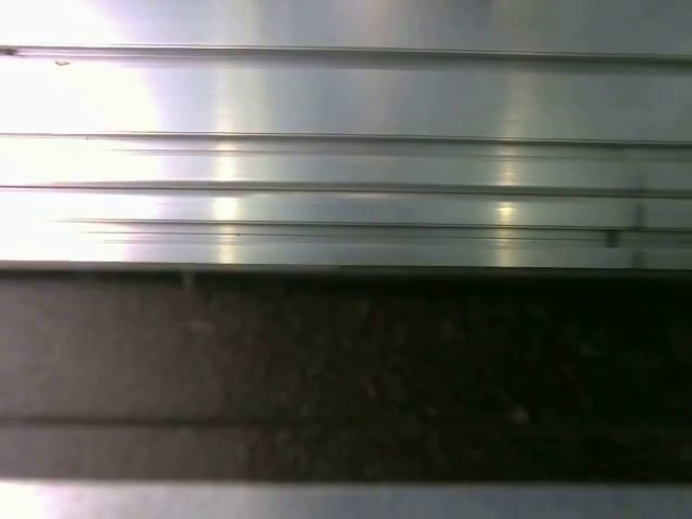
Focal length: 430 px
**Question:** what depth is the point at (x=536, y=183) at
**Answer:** 0.211 m

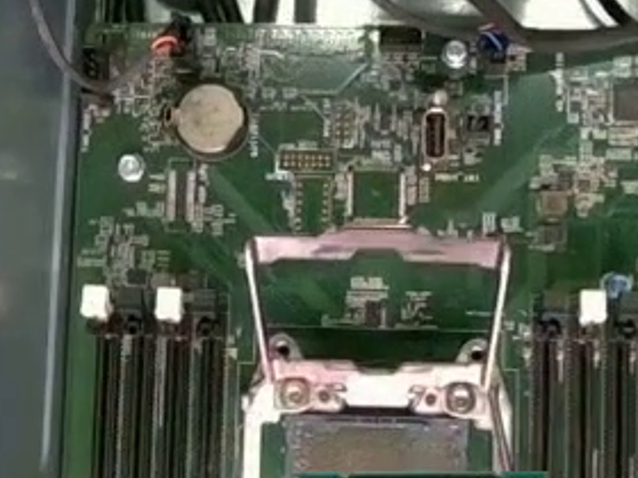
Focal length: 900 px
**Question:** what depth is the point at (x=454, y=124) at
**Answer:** 0.262 m

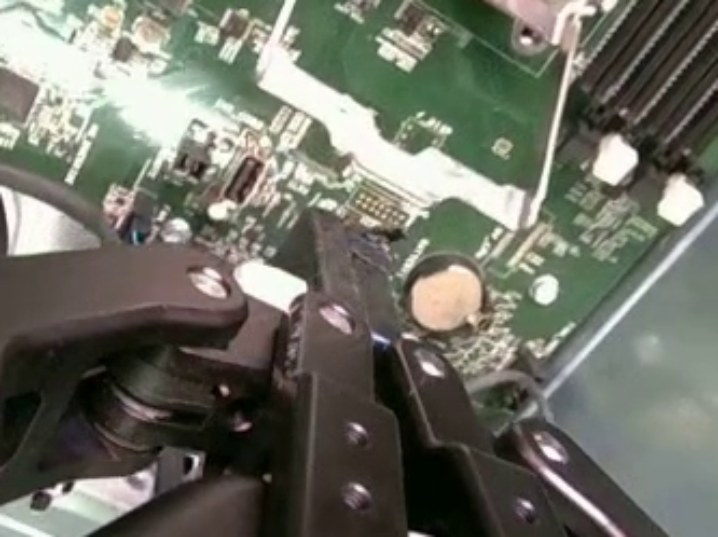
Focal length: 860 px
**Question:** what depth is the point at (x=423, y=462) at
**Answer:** 0.107 m

